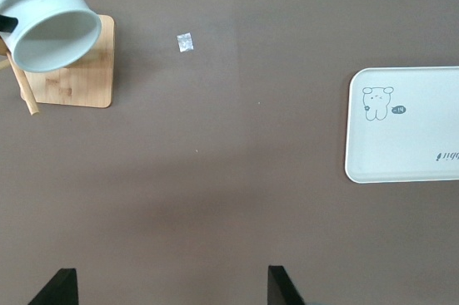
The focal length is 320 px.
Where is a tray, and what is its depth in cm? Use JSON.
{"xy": [402, 136], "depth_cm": 62.0}
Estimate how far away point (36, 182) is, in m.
0.611
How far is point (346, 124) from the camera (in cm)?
61.3
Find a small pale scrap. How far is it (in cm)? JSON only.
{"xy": [184, 40], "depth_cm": 57.4}
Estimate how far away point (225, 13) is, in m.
0.568
